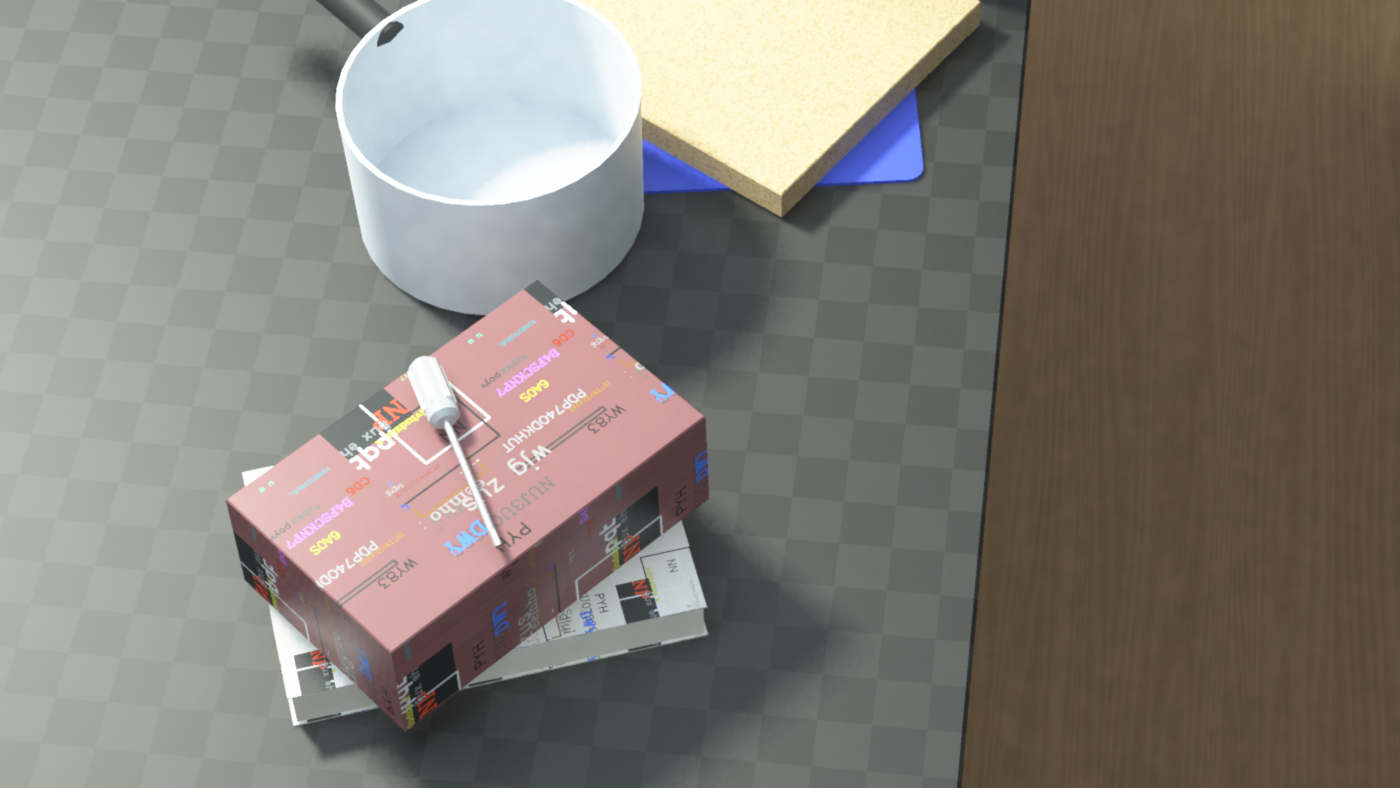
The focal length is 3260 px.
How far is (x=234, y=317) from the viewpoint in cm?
184.3

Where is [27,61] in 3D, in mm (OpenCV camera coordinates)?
(-407, -201, 1976)

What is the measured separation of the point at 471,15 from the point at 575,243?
164 millimetres

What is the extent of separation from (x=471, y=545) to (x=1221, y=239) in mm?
1305

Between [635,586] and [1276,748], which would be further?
[1276,748]

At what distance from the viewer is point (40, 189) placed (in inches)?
75.18

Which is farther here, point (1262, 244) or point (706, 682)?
point (1262, 244)

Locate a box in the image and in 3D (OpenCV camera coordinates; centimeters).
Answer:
(778, 79), at (4.6, -18.5, 191.7)

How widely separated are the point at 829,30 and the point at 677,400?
35.9 cm

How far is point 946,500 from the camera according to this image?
68.80 inches

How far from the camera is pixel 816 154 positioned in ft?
6.163

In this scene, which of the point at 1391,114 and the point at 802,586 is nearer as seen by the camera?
the point at 802,586

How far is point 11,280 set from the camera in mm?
1866

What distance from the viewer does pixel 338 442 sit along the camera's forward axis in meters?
1.661

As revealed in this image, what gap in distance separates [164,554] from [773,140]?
428 millimetres

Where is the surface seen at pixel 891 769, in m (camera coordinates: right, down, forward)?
(0.096, 0.189, 1.642)

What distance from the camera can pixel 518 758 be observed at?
1653 mm

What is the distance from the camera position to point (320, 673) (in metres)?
1.658

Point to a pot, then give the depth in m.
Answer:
(491, 138), 1.916 m
